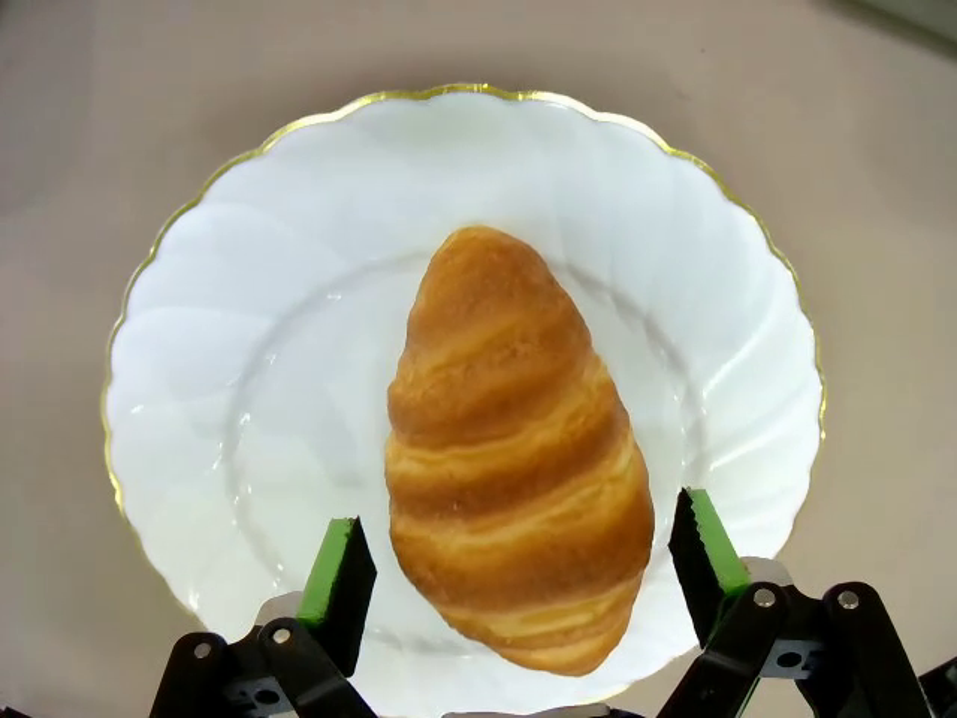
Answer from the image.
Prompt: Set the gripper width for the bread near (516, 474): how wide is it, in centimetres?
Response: Looks like 6.2 centimetres.

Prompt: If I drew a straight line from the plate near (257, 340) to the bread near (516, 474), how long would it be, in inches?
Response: It comes to 2.9 inches.

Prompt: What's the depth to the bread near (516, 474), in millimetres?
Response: Estimated at 114 millimetres.

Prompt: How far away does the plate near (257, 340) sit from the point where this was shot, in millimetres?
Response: About 132 millimetres.

